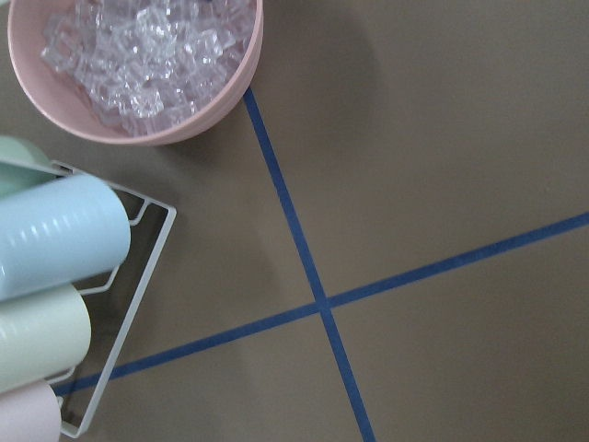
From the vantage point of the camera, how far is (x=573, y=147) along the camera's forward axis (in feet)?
1.150

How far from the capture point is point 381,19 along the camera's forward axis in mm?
348

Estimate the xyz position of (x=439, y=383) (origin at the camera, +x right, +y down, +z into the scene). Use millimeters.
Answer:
(121, 134, 357)

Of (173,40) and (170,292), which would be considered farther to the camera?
(170,292)

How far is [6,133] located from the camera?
0.354m

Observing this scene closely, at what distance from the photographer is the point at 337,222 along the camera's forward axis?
1.159 ft

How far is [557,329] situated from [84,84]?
420 mm

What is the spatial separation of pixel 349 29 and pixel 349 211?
148 mm

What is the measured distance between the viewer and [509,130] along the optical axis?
1.149 ft

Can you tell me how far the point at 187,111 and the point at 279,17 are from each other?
0.373 feet

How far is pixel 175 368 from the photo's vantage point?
0.357 metres

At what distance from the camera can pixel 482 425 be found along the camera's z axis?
35.8cm

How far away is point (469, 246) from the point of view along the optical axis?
13.91 inches

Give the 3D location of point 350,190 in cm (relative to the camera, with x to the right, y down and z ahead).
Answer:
(4.5, -2.7, 35.2)

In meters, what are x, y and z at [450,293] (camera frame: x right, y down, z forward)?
(0.129, 0.058, 0.355)

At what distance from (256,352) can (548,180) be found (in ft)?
0.917

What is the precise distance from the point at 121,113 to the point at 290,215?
14.9 centimetres

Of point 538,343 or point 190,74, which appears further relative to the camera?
point 538,343

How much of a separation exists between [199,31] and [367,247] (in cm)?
21.0

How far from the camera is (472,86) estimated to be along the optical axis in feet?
1.146

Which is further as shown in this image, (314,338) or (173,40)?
(314,338)
